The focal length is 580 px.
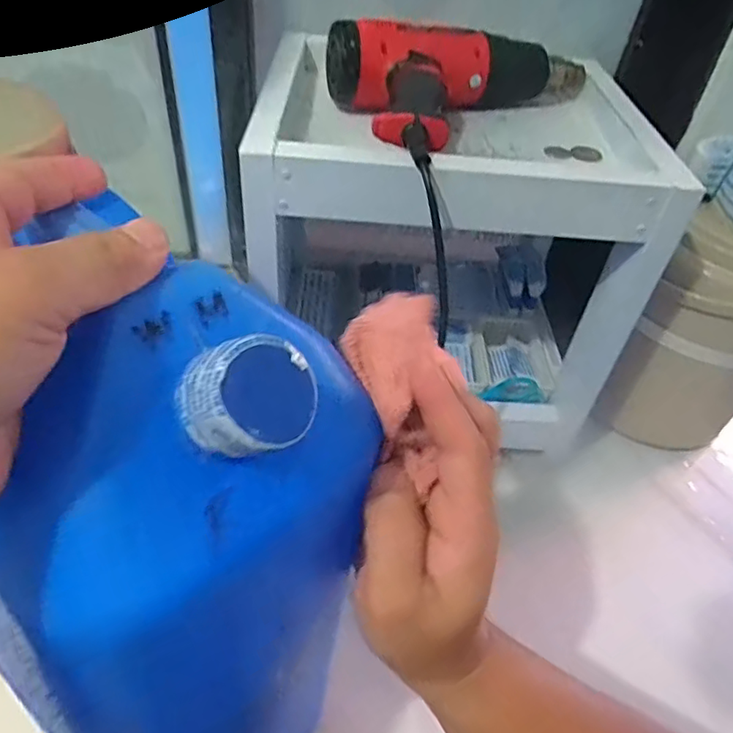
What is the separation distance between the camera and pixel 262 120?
0.476 m

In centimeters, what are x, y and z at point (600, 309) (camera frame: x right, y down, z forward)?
(22.8, -5.6, 56.7)

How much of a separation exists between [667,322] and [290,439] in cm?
54.4

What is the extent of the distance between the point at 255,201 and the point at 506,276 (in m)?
0.384

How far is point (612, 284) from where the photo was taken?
541mm

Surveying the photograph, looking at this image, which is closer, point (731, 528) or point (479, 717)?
point (479, 717)

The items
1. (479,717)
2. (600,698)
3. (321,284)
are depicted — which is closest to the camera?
(479,717)

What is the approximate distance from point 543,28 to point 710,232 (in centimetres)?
36.7

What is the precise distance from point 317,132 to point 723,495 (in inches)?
24.17

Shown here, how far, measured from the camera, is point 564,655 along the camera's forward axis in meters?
0.575

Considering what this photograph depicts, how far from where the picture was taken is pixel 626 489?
686 mm

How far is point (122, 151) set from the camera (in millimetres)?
693

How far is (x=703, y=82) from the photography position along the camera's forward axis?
648mm

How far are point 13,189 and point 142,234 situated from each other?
0.054 meters

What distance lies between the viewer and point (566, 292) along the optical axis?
752 millimetres

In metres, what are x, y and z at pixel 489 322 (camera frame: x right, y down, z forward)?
(0.158, -0.056, 0.748)

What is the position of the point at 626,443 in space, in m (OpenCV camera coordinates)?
(0.324, 0.096, 0.725)

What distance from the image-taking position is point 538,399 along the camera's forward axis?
0.646m

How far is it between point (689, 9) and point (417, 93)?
0.354 metres

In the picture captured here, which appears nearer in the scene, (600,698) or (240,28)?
(600,698)

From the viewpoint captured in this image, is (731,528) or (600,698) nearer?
(600,698)

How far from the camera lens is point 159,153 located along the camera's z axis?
2.325ft

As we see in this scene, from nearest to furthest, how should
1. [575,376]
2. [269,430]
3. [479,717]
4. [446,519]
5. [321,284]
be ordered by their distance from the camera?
[269,430] < [446,519] < [479,717] < [575,376] < [321,284]
